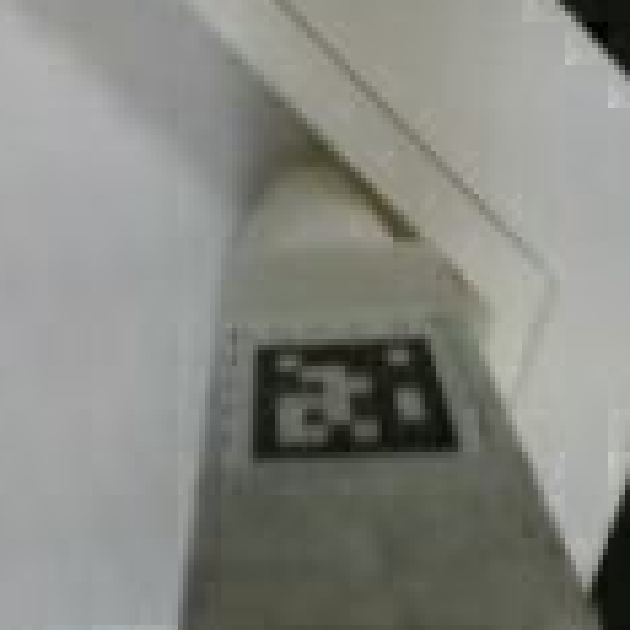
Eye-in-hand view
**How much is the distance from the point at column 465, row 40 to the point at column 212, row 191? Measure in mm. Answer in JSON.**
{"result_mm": 50}

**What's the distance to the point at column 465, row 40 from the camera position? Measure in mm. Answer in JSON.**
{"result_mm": 125}

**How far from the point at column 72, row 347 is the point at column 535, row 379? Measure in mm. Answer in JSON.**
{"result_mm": 81}

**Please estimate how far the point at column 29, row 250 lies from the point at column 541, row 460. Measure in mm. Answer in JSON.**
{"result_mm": 90}

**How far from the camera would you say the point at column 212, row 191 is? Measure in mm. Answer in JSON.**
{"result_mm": 152}

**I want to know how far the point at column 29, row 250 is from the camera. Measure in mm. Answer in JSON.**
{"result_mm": 150}

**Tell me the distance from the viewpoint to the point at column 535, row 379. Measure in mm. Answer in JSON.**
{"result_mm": 134}

